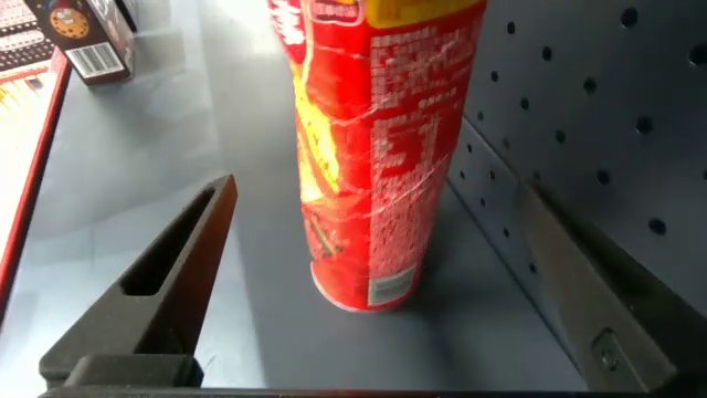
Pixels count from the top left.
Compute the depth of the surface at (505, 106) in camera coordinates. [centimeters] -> 18 cm
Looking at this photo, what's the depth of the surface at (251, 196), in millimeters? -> 266 mm
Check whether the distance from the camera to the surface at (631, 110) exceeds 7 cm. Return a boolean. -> True
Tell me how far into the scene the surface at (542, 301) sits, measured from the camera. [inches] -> 8 in
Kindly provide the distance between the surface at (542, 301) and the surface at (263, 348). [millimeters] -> 158 mm
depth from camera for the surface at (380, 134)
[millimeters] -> 106 mm
